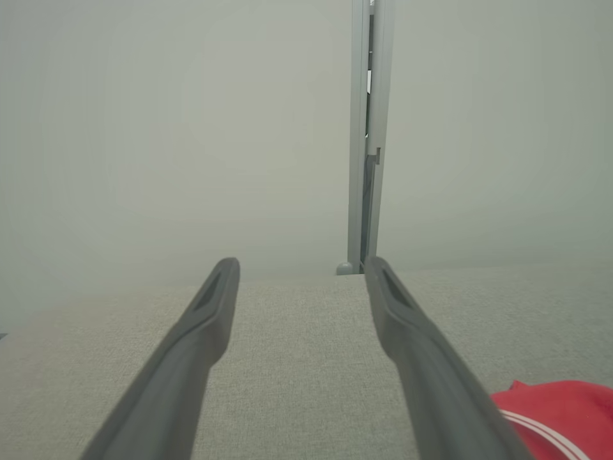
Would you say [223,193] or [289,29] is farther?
[223,193]

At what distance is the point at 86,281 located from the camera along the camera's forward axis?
2.418ft

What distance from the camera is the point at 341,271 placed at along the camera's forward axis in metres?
0.75

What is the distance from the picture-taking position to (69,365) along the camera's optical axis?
0.30 metres

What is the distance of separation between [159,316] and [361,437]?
10.83 inches

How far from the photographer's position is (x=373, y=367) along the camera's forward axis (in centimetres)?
28.0

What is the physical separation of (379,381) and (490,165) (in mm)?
597

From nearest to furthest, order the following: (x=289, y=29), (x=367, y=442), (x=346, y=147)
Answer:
1. (x=367, y=442)
2. (x=289, y=29)
3. (x=346, y=147)

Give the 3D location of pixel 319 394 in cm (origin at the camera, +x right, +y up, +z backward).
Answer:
(1.1, -13.8, -25.6)

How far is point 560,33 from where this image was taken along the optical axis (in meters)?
0.59

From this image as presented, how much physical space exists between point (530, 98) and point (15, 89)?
1008 mm

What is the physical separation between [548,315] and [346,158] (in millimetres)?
446

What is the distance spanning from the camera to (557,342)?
29.7 cm

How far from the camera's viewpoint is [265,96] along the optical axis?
0.61m

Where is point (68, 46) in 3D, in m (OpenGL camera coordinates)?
(-0.429, 0.333, -0.560)

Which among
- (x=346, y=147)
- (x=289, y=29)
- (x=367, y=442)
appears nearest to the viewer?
(x=367, y=442)

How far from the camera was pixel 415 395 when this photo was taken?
0.07m

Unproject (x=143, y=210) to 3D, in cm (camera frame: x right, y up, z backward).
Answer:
(-35.4, 4.3, -68.0)

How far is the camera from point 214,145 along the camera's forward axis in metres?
0.64

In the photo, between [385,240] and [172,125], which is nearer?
[172,125]

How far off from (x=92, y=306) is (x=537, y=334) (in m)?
0.54

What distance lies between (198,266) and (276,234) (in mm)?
201
